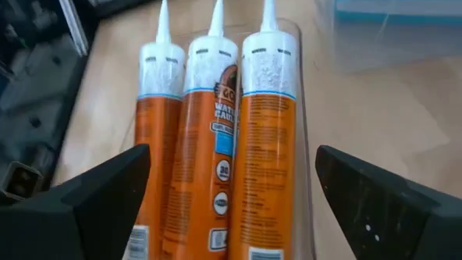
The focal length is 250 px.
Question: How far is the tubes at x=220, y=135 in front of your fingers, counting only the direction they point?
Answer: approximately 8.8cm

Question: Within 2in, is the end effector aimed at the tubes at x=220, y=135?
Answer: yes

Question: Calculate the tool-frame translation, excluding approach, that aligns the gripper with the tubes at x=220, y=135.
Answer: left by 0.4cm and down by 2.6cm

